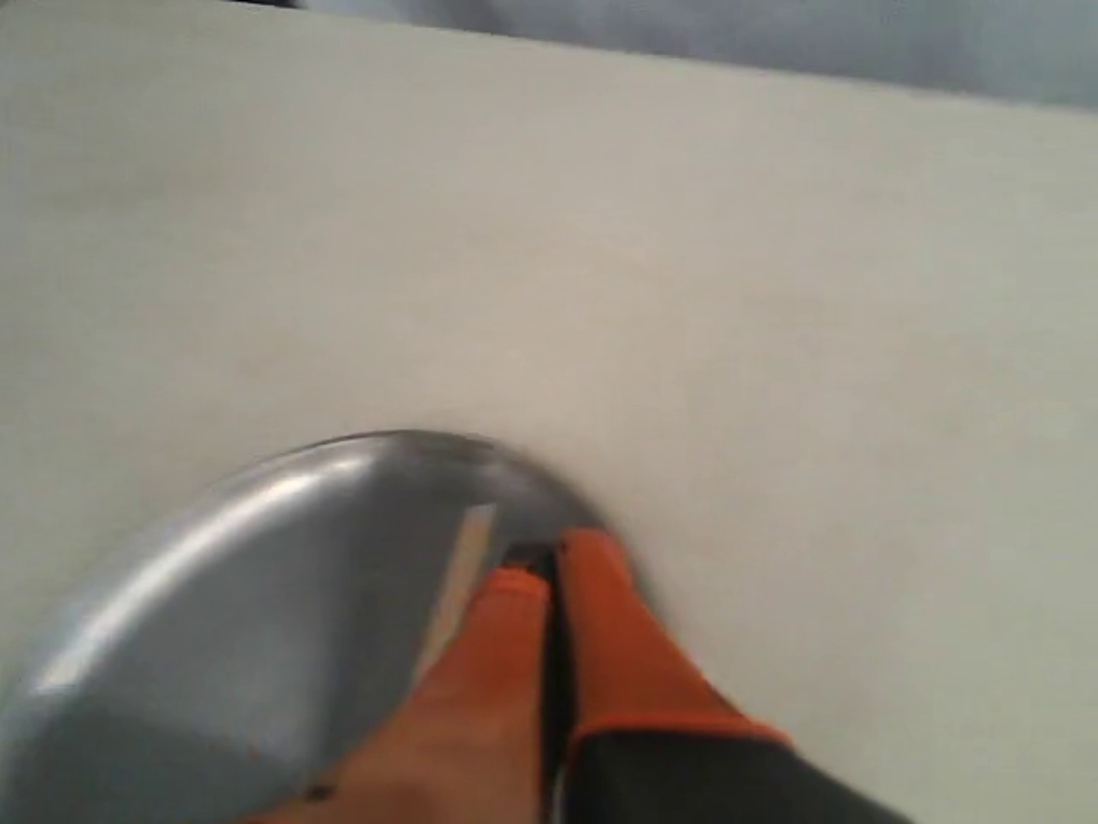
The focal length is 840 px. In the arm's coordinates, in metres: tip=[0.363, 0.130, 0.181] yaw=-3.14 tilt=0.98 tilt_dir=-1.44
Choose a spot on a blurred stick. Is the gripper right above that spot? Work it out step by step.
Blurred stick: pixel (460, 569)
Spot straight below the gripper: below the picture
Error right in the picture ≈ -0.071 m
Error up in the picture ≈ 0.096 m
Picture right, in the arm's axes = (cos(yaw), sin(yaw)) = (cos(-3.14), sin(-3.14)) = (-1.000, -0.002)
Picture up, in the arm's axes = (-sin(yaw), cos(yaw)) = (0.002, -1.000)
Move = error right × picture right + error up × picture up = -0.071 × (-1.000, -0.002) + 0.096 × (0.002, -1.000) = (0.071, -0.096) m
Goal = tip + move = (0.363, 0.130) + (0.071, -0.096) = (0.434, 0.034) m
Distance to move = √(0.071² + (-0.096)²) = 0.119 m
Lined up (within 0.02 m)? 0.119 ≥ 0.02, so no
